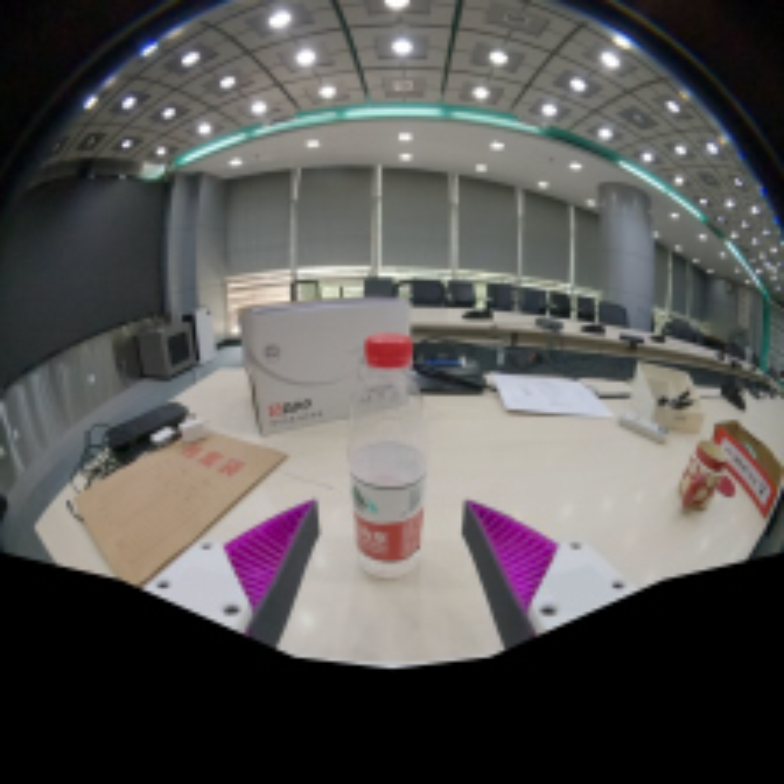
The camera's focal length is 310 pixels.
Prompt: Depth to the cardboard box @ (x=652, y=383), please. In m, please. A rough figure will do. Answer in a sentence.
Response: The cardboard box @ (x=652, y=383) has a depth from the camera of 0.58 meters.

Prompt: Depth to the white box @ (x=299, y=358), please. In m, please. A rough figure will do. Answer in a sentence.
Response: The white box @ (x=299, y=358) has a depth from the camera of 0.51 meters.

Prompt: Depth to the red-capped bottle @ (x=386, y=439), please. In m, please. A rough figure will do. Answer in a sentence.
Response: The red-capped bottle @ (x=386, y=439) has a depth from the camera of 0.21 meters.

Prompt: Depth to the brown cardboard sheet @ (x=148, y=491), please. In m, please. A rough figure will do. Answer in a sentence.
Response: The brown cardboard sheet @ (x=148, y=491) has a depth from the camera of 0.33 meters.

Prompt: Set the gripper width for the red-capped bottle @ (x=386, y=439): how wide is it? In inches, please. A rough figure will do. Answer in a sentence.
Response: The physical width of the red-capped bottle @ (x=386, y=439) comes out to 2 inches.

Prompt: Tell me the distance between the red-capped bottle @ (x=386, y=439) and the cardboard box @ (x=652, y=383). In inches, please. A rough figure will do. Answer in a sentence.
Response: The direct distance between the red-capped bottle @ (x=386, y=439) and the cardboard box @ (x=652, y=383) works out to 31 inches.

